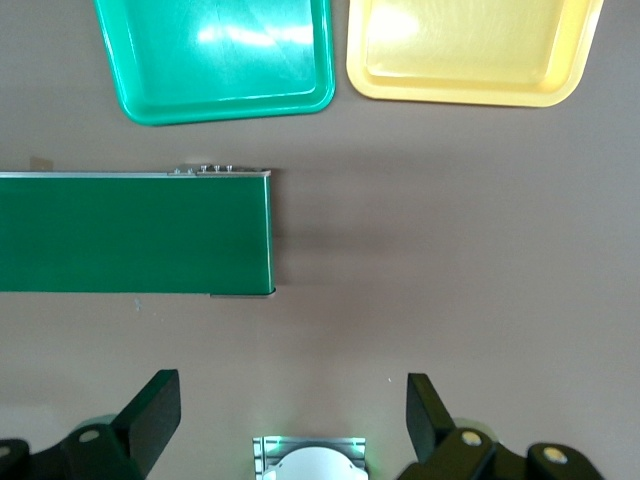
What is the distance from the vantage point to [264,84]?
0.46 meters

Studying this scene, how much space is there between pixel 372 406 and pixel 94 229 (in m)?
0.50

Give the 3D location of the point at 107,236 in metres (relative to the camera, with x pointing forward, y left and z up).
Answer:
(0.460, 0.257, 0.006)

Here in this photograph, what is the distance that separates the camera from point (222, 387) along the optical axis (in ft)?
2.08

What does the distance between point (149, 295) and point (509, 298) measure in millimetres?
532

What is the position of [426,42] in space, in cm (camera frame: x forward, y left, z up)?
(44.1, -12.0, 22.9)

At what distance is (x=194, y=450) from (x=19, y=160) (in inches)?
21.36

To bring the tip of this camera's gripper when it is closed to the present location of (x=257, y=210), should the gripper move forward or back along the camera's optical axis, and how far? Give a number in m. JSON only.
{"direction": "forward", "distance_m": 0.287}

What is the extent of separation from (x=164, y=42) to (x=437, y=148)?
0.35 m

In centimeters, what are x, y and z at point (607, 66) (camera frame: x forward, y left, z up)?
(44.8, -33.3, 20.5)

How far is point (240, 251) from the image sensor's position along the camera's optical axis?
468mm

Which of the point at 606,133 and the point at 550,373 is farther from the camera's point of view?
the point at 550,373

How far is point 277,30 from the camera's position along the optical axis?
1.438 feet

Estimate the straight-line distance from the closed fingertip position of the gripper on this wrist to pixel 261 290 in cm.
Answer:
33.0

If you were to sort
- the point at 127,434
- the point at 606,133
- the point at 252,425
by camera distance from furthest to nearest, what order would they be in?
the point at 252,425 → the point at 606,133 → the point at 127,434

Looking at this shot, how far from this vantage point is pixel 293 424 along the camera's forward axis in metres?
0.66

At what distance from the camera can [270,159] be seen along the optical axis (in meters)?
0.49

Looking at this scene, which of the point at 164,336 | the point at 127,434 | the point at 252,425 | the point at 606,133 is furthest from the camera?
the point at 252,425

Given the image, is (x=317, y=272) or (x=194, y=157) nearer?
(x=194, y=157)

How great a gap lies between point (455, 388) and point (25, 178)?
666mm

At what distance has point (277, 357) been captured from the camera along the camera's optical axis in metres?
0.61

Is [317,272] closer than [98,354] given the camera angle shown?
Yes

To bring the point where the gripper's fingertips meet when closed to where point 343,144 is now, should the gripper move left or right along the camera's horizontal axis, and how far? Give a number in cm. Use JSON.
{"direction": "right", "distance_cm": 3.7}

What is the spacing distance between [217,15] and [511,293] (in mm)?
531

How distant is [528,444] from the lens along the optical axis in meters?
0.68

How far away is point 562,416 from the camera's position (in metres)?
0.65

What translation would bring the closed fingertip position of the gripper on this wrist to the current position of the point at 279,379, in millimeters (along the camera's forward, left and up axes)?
(463, 59, -164)
